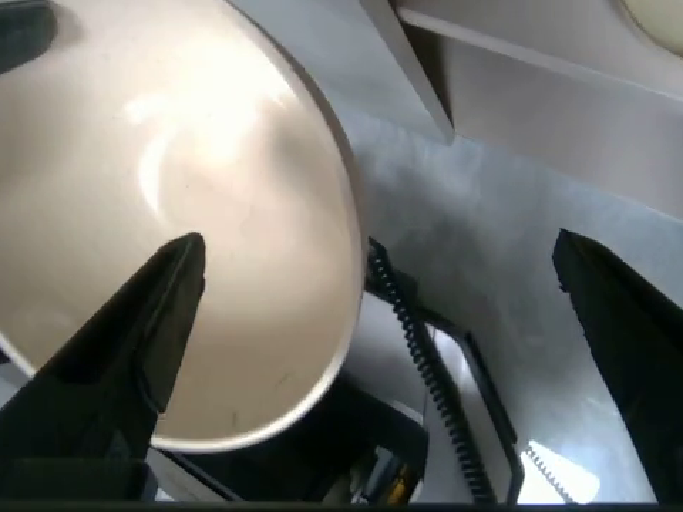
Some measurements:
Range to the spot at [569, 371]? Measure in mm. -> 634
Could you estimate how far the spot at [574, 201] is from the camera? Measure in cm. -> 61.9
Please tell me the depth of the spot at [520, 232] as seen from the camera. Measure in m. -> 0.648
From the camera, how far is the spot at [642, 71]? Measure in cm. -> 24.8
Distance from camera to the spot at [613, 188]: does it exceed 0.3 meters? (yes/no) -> Yes.
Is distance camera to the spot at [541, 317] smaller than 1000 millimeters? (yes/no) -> Yes.
